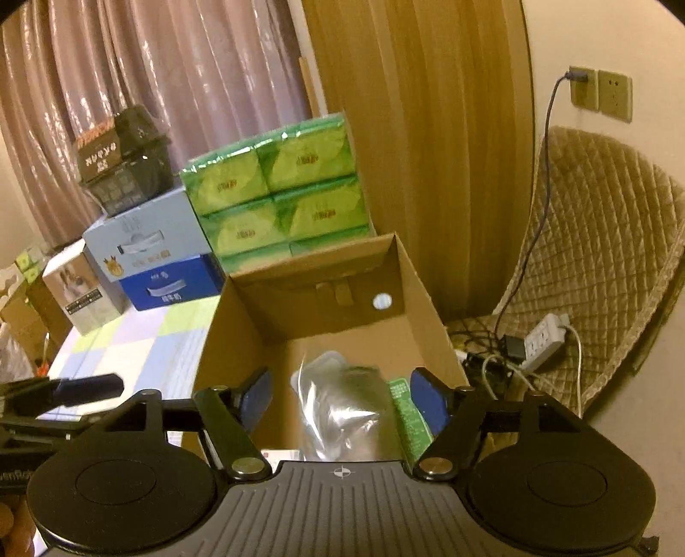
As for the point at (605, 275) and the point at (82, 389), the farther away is the point at (605, 275).
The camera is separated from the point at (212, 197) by 18 inches.
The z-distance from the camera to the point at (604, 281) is 17 inches.
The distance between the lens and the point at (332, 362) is 13 inches.
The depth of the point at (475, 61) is 20 inches.
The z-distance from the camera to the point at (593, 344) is 19 inches.
